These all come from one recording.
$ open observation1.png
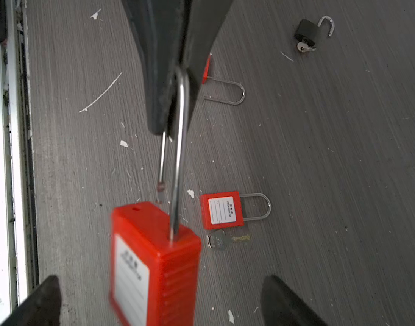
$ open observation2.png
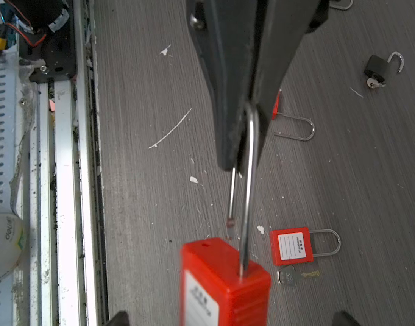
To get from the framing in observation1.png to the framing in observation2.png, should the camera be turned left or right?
Left

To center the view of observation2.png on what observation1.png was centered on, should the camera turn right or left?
Right

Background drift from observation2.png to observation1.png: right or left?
Left

